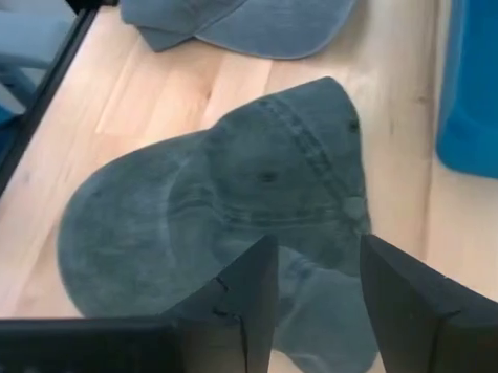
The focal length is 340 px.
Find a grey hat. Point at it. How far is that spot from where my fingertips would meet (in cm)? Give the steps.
Where the fingertips would meet: pixel (325, 248), depth ≈ 10.9 cm
Grey hat: pixel (252, 178), depth ≈ 22.1 cm
Forward = object depth - fingertip depth = 22.1 - 10.9 = 11.2 cm
Right of the fingertips ≈ -3.6 cm
Down from the fingertips ≈ -2.6 cm
Straight-line distance = √(forward² + right² + down²) = √(11.2² + (-3.6)² + (-2.6)²) = 12.0 cm
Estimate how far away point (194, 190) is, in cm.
20.7
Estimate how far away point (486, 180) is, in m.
0.24
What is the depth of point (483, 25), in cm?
28.9
